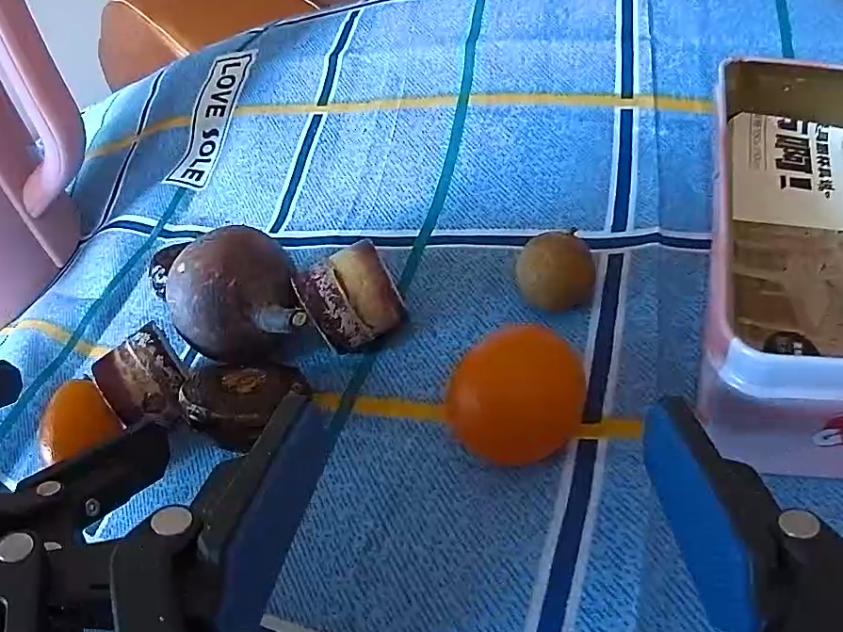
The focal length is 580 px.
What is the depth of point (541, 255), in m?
0.188
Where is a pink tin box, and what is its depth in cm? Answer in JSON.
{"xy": [790, 413], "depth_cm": 11.5}
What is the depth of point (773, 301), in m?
0.173
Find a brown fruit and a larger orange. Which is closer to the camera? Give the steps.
Brown fruit: at (555, 265), depth ≈ 18.6 cm
Larger orange: at (518, 388), depth ≈ 14.2 cm
Depths: 14.2 < 18.6
Closer: larger orange
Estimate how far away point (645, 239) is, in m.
0.209
